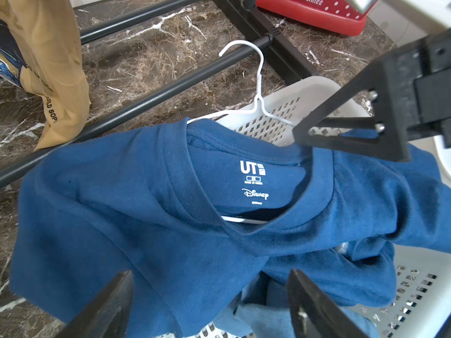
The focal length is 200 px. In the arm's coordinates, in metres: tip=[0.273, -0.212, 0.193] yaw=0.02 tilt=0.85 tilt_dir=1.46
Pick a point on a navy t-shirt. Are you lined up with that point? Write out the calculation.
Navy t-shirt: at (113, 207)
Spot straight below the gripper: (198, 270)
Error right in the image ≈ -0.069 m
Error up in the image ≈ 0.043 m
Image right, in the arm's axes = (cos(yaw), sin(yaw)) = (cos(0.02), sin(0.02)) = (1.000, 0.020)
Image up, in the arm's axes = (-sin(yaw), cos(yaw)) = (-0.020, 1.000)
Move = error right × image right + error up × image up = -0.069 × (1.000, 0.020) + 0.043 × (-0.020, 1.000) = (-0.070, 0.042) m
New position = tip + move = (0.273, -0.212) + (-0.070, 0.042) = (0.203, -0.170) m
Length of the move = √((-0.070)² + 0.042²) = 0.082 m
Lined up (within 0.02 m)? 0.082 ≥ 0.02, so no
